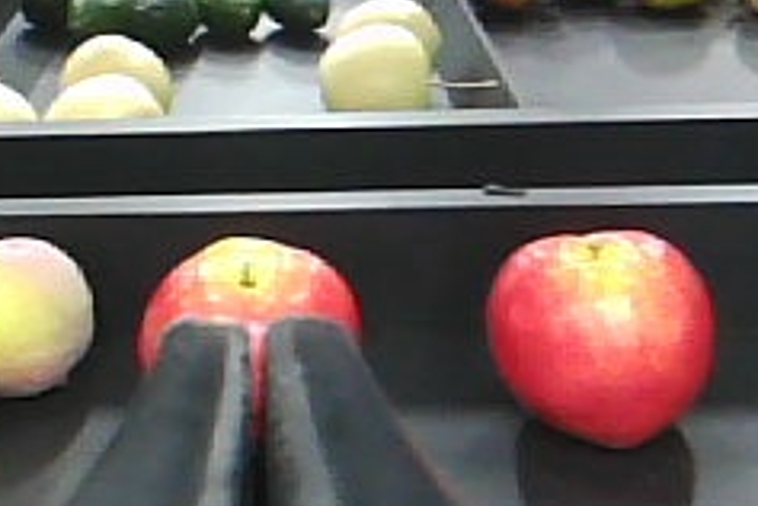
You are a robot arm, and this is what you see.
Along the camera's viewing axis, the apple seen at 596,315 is 67.1 cm out.
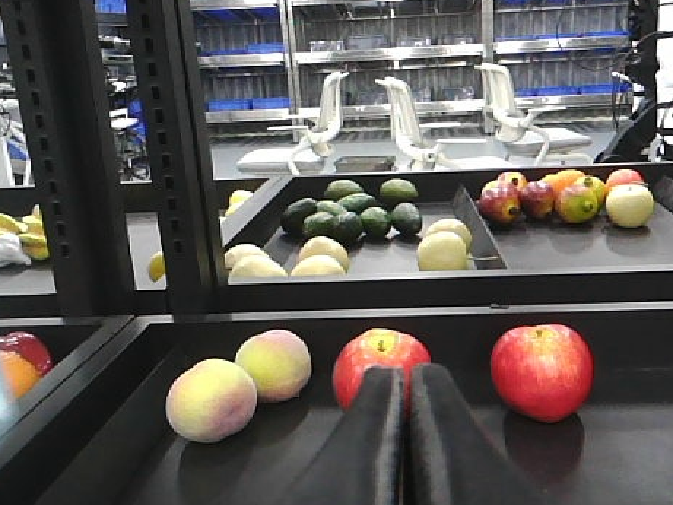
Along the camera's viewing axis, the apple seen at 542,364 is 67.4 cm out.
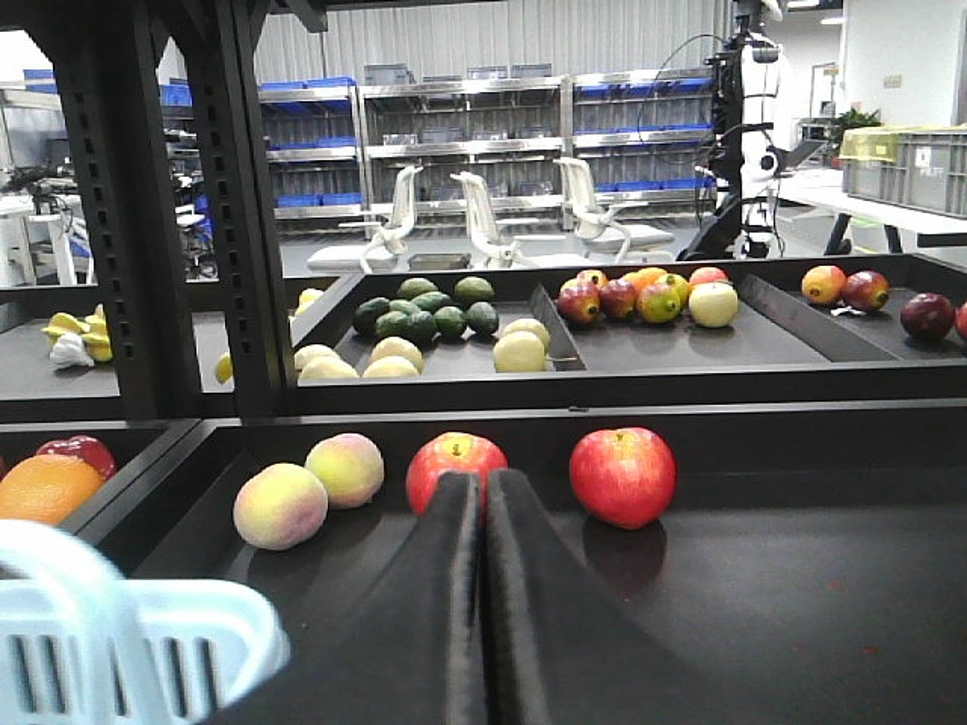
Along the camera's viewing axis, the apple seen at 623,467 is 67.5 cm out.
